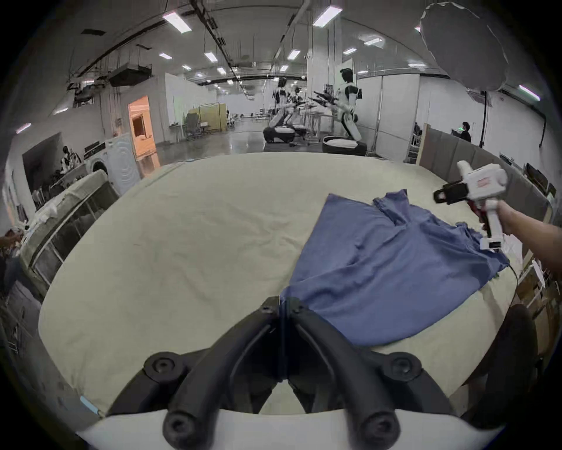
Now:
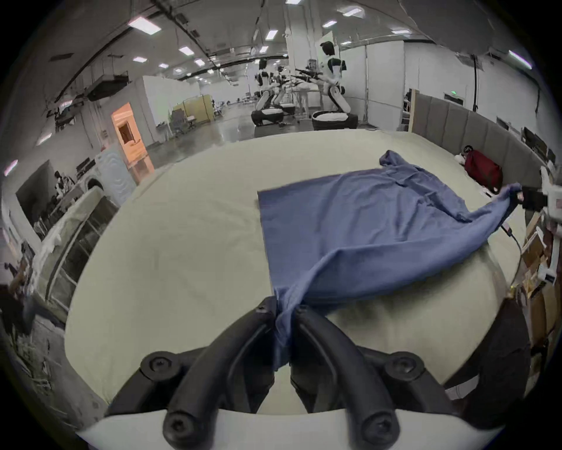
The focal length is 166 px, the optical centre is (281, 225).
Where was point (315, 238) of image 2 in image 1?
[333, 251]
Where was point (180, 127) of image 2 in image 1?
[192, 131]
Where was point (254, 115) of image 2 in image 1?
[266, 132]
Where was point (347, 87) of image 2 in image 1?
[360, 116]
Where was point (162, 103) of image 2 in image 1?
[179, 105]
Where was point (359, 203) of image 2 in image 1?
[373, 224]
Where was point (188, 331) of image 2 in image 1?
[186, 335]
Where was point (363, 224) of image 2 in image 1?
[377, 243]
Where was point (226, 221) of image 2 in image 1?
[239, 224]
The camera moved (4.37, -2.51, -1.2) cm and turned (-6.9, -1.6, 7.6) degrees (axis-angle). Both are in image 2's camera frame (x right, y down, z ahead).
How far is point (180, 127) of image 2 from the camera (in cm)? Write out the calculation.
Same point in image 1: (192, 131)
Lens distortion: too large to triangulate
Estimated depth ≈ 478.1 cm
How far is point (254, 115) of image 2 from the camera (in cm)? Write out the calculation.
Same point in image 1: (266, 132)
Lens distortion: too large to triangulate
Estimated depth ≈ 306.0 cm
